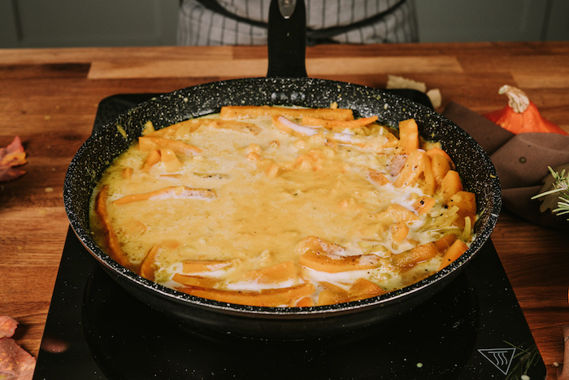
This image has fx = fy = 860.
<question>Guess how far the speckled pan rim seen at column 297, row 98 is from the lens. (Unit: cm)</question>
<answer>58 cm</answer>
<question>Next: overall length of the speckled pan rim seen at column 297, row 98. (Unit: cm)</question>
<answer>28 cm</answer>
